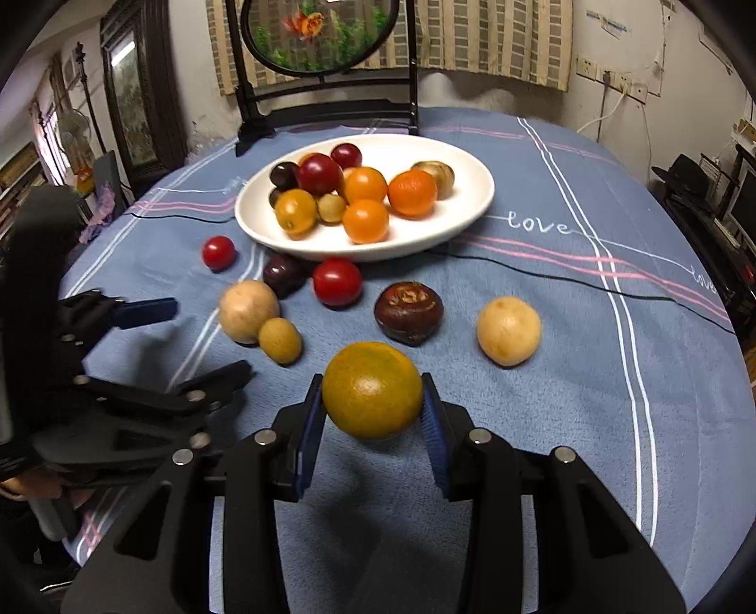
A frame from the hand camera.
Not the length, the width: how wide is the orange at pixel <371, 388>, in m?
I'd say 0.036 m.

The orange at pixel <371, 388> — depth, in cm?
Looks like 9.4 cm.

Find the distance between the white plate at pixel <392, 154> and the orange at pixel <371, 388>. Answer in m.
Somewhere around 0.329 m.

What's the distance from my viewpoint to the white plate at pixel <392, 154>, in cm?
Estimated at 33.4 cm.

